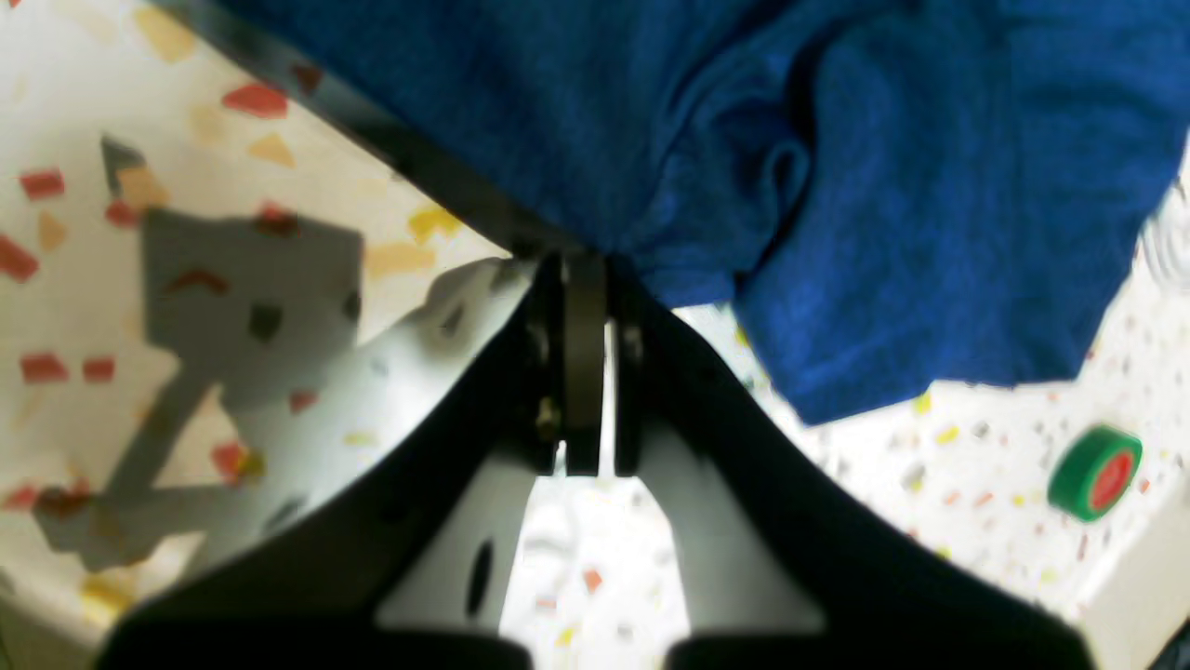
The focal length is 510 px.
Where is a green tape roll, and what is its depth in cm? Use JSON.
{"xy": [1094, 470], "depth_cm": 24.9}
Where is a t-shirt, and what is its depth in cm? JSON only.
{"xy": [837, 186], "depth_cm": 14.3}
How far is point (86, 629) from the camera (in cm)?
13.1
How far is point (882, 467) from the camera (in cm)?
21.5
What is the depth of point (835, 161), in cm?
14.0
